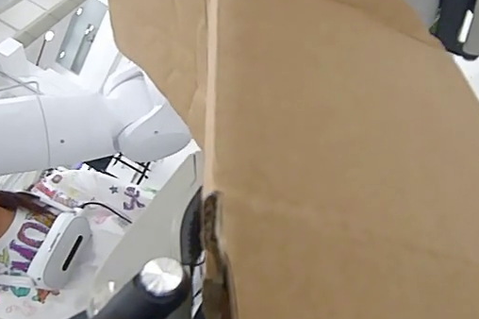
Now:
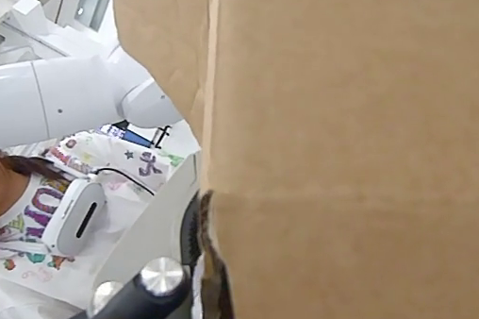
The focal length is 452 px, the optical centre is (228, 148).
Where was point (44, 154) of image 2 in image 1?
[30, 189]
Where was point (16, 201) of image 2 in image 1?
[1, 236]
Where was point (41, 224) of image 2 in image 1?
[26, 257]
